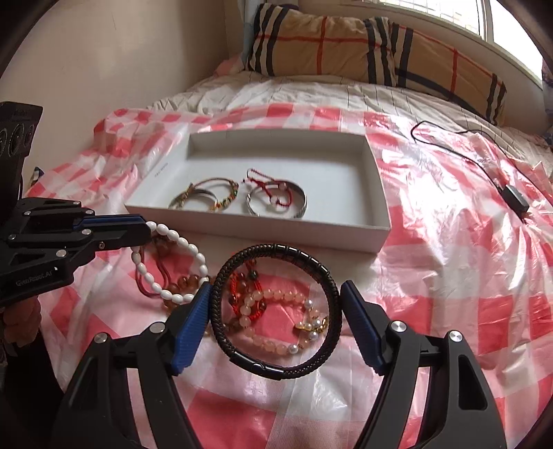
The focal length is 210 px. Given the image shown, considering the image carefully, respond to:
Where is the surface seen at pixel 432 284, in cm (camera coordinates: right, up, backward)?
(13.5, -4.6, -14.6)

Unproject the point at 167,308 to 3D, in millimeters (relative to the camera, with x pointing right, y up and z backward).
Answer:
(-93, -65, -154)

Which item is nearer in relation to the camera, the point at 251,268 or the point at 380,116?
the point at 251,268

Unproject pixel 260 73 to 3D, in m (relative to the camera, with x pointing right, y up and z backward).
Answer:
(-0.078, 0.713, -0.758)

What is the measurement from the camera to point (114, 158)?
14.04 inches

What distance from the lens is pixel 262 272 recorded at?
18.2 cm

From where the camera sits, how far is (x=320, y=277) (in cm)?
11.8

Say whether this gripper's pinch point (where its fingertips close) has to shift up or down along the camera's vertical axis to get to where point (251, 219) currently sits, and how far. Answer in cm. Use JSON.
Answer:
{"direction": "up", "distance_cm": 4.7}

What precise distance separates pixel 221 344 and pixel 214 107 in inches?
26.29

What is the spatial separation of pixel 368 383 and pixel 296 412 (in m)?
0.050

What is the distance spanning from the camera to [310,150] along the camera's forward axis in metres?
0.301

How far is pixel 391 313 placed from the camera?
144 millimetres

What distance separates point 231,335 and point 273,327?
32mm

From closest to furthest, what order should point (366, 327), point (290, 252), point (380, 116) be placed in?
point (366, 327) → point (290, 252) → point (380, 116)

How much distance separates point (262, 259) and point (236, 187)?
10.7 cm

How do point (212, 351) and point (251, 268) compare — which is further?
point (251, 268)

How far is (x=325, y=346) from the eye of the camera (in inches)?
3.97

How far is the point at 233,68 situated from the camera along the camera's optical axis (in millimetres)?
747

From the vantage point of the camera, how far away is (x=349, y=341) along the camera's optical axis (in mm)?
135

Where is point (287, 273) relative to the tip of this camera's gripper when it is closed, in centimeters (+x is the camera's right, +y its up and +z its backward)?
(0.7, 0.1, -5.1)

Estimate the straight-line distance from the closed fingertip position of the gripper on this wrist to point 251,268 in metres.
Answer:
0.055

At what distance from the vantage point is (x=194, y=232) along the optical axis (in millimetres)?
215

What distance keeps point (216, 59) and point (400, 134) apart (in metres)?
1.087

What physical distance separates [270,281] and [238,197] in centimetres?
11.6

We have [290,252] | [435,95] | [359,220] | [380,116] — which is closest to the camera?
[290,252]

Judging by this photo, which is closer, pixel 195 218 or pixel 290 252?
pixel 290 252

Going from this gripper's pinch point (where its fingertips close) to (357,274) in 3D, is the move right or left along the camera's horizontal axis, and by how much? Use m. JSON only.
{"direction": "right", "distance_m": 0.069}
